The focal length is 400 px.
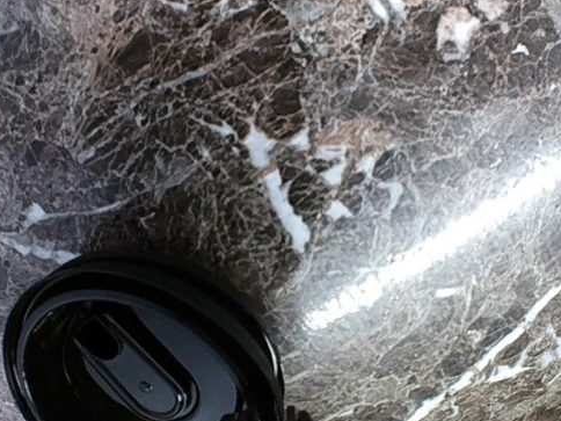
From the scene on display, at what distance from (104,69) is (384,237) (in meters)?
0.097

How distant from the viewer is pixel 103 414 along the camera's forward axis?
0.376ft

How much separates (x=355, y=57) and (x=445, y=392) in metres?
0.129

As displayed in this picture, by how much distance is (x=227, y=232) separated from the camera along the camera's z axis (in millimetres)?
118

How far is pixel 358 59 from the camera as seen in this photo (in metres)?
0.102

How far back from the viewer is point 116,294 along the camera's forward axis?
92 mm

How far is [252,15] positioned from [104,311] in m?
0.093

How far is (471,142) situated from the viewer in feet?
0.356

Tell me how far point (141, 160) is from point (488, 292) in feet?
0.401

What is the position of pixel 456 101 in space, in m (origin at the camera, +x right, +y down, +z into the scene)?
(0.051, -0.031, 0.105)

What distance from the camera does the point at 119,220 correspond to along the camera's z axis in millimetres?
117

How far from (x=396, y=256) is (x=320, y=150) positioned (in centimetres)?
4.1

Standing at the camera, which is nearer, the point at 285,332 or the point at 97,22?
the point at 97,22

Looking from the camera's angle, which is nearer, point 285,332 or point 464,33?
point 464,33

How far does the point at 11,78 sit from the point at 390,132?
118 millimetres

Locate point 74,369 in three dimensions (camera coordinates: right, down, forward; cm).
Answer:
(-6.7, 5.2, 11.2)

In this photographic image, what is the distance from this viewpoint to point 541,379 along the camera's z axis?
140 millimetres

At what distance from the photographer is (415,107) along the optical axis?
0.106m

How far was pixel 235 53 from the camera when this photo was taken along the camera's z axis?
0.102 metres

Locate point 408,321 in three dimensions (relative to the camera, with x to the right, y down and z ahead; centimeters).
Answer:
(4.4, 3.8, 12.8)

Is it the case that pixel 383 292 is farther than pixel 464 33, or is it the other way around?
pixel 383 292
